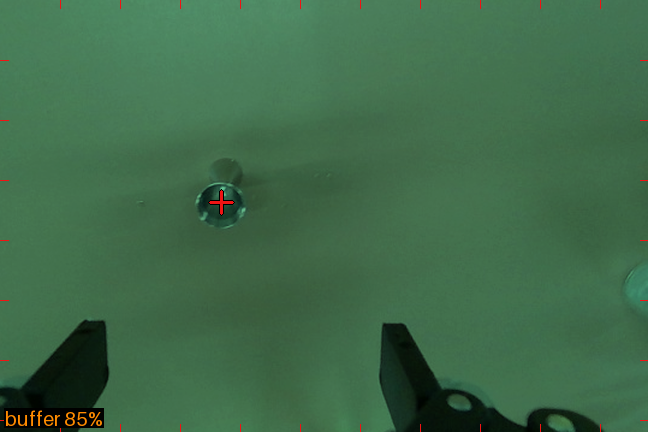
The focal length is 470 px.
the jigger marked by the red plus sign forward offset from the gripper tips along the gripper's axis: 32.7 centimeters
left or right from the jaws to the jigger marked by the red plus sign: Left
